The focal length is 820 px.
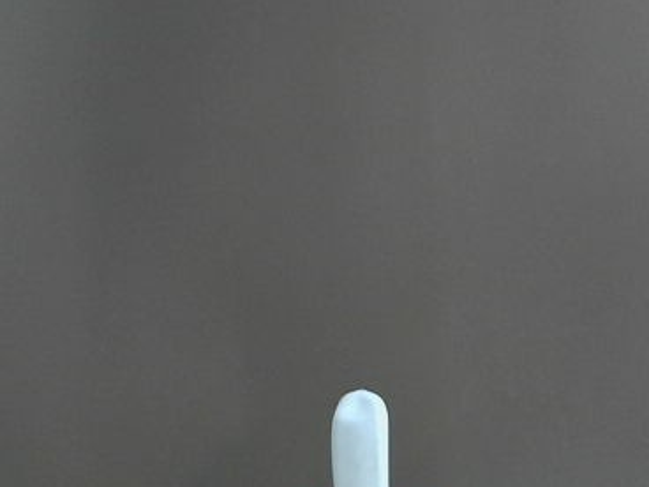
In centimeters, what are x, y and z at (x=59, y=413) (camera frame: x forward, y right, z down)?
(34.4, -11.1, 7.1)

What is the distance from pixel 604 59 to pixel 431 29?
6.8 cm

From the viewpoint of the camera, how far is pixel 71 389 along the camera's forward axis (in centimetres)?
34.4

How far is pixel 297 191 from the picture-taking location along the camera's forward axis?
13.09 inches

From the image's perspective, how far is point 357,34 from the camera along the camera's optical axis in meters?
0.338

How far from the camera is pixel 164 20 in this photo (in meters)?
0.363

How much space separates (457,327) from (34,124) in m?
0.211

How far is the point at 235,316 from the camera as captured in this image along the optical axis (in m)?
0.330

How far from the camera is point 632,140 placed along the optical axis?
30.1 cm

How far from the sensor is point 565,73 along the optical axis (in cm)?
31.2

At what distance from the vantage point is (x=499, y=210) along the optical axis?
31.0 cm

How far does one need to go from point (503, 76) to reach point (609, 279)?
8.8 centimetres

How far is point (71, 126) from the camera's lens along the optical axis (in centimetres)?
36.6

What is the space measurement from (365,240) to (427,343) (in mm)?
47

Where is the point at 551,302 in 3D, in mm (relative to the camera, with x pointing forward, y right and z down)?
(299, 84, 22)

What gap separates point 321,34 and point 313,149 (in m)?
0.050

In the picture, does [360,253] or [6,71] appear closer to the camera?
[360,253]

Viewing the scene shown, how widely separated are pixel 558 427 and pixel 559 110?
0.119 meters

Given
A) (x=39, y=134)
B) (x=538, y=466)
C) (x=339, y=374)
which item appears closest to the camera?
(x=538, y=466)

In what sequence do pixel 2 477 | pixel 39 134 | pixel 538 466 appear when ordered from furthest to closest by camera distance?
1. pixel 39 134
2. pixel 2 477
3. pixel 538 466

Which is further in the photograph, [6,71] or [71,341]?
[6,71]

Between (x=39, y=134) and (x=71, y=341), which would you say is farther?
(x=39, y=134)

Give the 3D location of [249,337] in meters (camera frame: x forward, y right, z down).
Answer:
(0.327, -0.030, 0.038)
